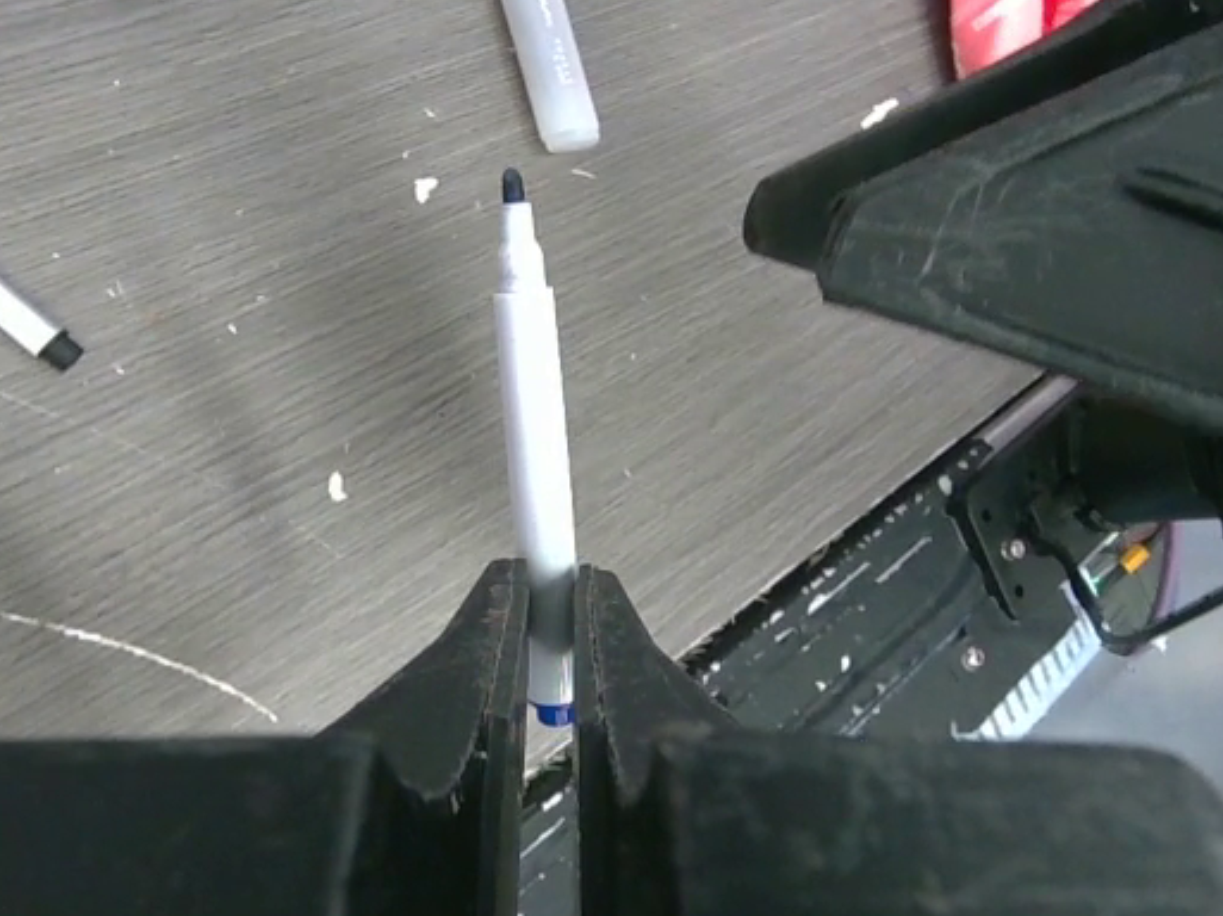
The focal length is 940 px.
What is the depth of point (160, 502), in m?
0.269
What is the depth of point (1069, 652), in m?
0.457
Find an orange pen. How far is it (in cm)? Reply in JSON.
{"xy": [559, 122], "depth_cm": 33.2}
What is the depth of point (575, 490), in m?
0.335
